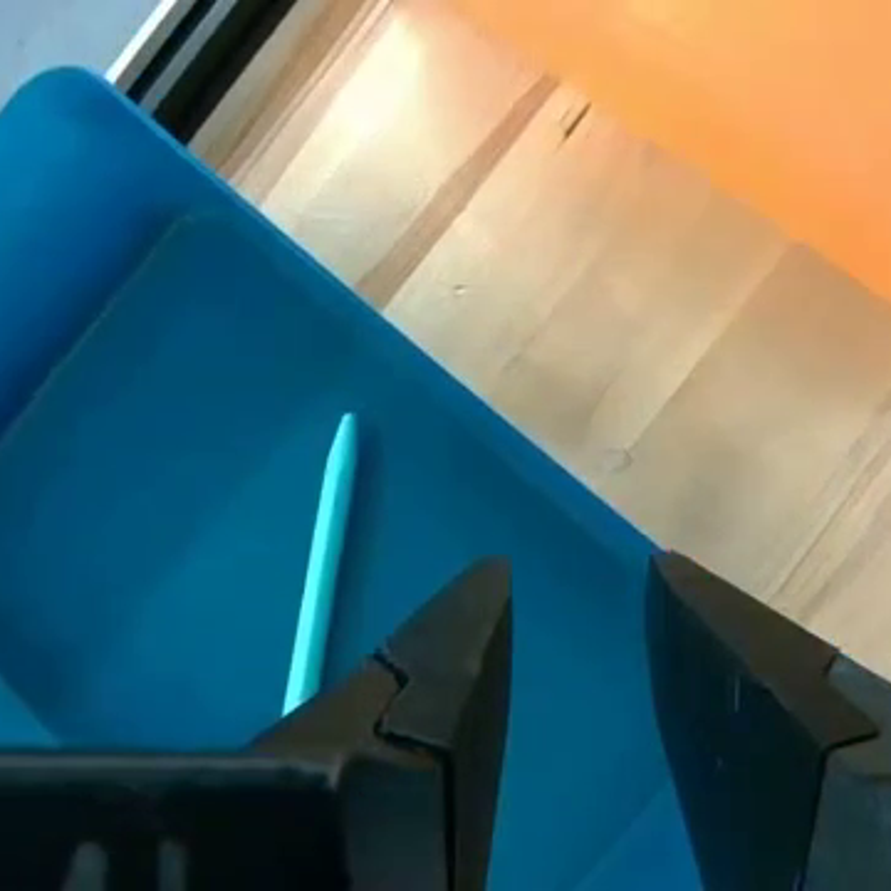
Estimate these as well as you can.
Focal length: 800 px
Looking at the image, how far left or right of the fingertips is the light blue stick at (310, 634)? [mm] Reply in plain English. Roughly 72 millimetres to the left.
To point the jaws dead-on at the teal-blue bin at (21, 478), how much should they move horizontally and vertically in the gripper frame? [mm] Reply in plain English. It's 180 millimetres to the left and 45 millimetres down in the gripper's frame.
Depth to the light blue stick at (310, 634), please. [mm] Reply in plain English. It's about 238 millimetres away.
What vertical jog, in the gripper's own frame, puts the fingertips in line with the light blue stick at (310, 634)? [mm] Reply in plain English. It's 77 millimetres down.
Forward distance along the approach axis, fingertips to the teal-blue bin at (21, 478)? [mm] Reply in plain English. Approx. 154 millimetres.
